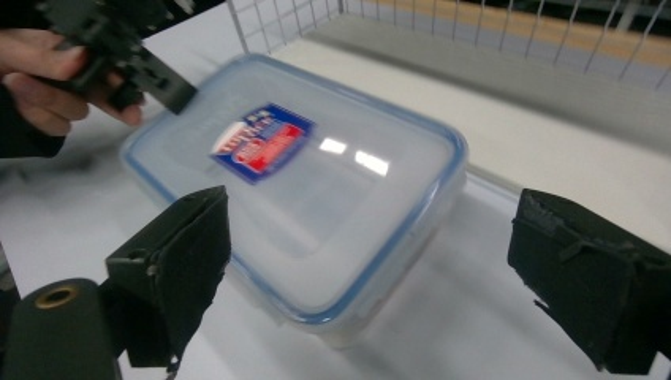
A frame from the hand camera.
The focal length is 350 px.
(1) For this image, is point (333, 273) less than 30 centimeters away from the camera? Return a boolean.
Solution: true
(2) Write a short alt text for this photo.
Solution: A clear plastic container with a blue-edged lid sits between two black gripper fingers.
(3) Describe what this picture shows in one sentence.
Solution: A clear plastic food container with a blue-rimmed lid and a red and blue label sits on a white surface near a white wire grid, with black gripper fingers in front and a hand holding a black device at the upper left.
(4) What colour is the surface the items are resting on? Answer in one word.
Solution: White
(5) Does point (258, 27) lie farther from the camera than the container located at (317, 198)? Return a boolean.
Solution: true
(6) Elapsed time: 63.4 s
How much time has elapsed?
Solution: 63.4 seconds
